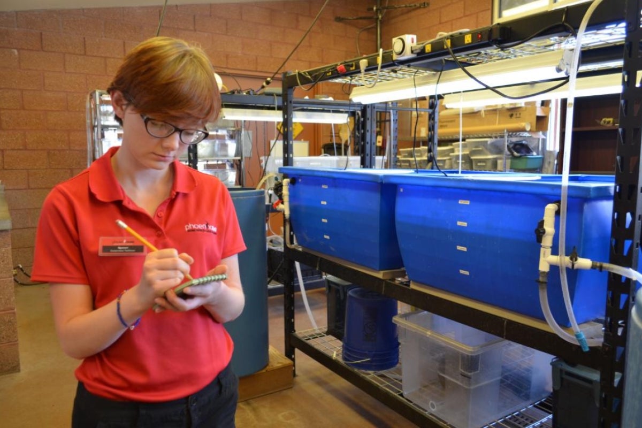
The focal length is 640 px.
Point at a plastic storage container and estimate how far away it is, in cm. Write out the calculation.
Pixel: (503, 237)
Edge pixels: (397, 222), (606, 253)
Size in pixels = √((606 - 397)² + (253 - 222)²) = 211 px
Actual size ≈ 65.3 cm
Depth = focal length · actual size / size in pixels = 640 · 65.3 / 211 = 198.1 cm
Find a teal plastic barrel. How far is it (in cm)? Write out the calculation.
Pixel: (252, 285)
Edge pixels: (251, 373), (252, 189)
Size in pixels = √((252 - 251)² + (373 - 189)²) = 184 px
Actual size ≈ 83.3 cm
Depth = focal length · actual size / size in pixels = 640 · 83.3 / 184 = 289.7 cm
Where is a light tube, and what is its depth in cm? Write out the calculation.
Pixel: (463, 81)
Edge pixels: (350, 97), (558, 62)
Size in pixels = √((558 - 350)² + (97 - 62)²) = 211 px
Actual size ≈ 75.0 cm
Depth = focal length · actual size / size in pixels = 640 · 75.0 / 211 = 227.5 cm
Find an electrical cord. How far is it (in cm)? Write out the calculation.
Pixel: (496, 90)
Edge pixels: (443, 44), (562, 86)
Size in pixels = √((562 - 443)² + (86 - 44)²) = 126 px
Actual size ≈ 42.3 cm
Depth = focal length · actual size / size in pixels = 640 · 42.3 / 126 = 214.9 cm
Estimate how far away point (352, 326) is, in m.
2.824
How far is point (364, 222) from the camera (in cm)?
245.6
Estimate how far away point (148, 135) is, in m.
1.546
